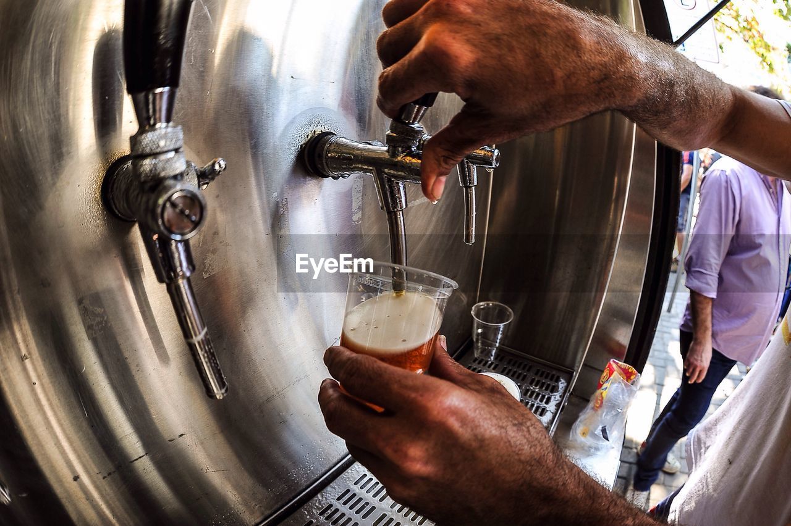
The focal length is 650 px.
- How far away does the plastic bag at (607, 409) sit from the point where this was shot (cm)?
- 88.6 centimetres
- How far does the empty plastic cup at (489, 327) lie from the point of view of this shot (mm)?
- 977 millimetres
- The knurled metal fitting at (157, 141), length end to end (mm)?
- 32 millimetres
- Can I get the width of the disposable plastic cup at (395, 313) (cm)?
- 9.1 centimetres
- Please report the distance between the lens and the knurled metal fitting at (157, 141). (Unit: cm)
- 39.0 centimetres
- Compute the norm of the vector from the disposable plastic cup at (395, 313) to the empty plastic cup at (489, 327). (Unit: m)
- 0.488 metres
